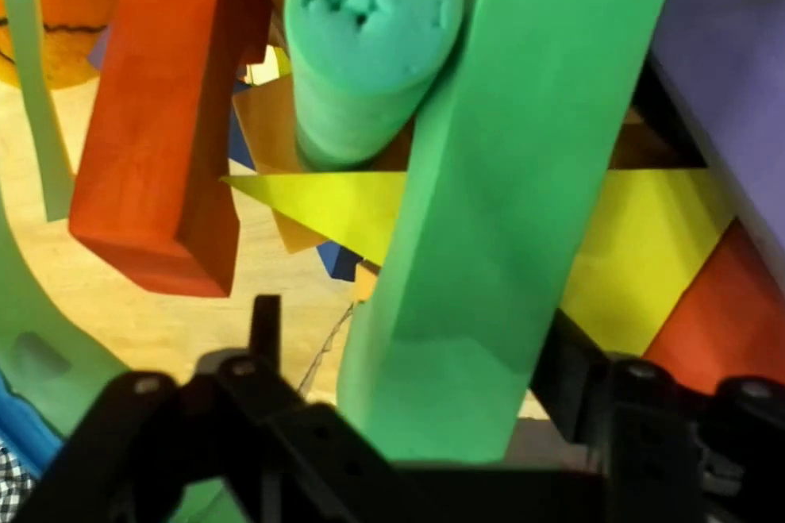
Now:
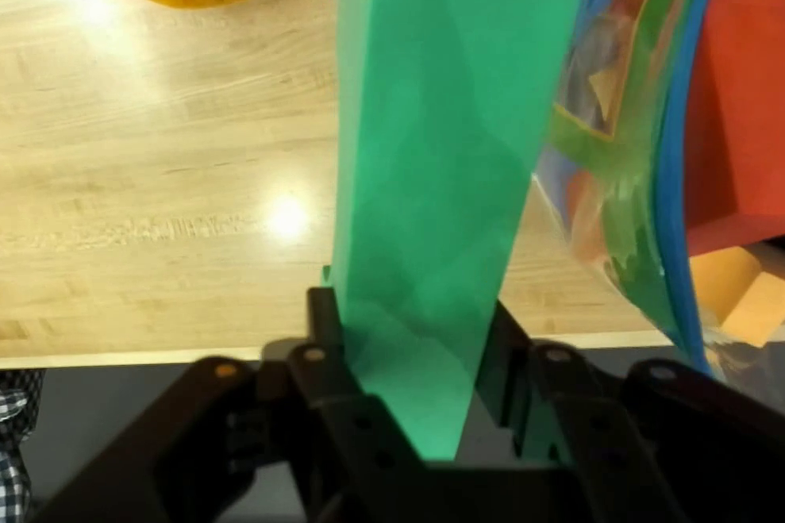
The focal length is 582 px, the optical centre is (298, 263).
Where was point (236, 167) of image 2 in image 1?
hidden
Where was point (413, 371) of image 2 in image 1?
moved
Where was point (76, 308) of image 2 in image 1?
hidden
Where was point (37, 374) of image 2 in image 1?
hidden
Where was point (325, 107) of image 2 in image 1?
hidden
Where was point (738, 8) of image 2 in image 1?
[126, 66]
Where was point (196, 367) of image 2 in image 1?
on the gripper
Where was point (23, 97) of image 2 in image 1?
[7, 167]
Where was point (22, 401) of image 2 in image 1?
hidden
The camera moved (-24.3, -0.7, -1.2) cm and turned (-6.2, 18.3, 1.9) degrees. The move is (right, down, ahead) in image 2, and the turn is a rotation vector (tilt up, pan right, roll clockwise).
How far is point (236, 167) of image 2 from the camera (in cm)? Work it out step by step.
In image 1: hidden, so can't triangulate
Depth by eye ≈ 46.2 cm
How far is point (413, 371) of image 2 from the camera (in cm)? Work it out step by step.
In image 1: it moved, so can't triangulate
Depth by eye ≈ 14.1 cm
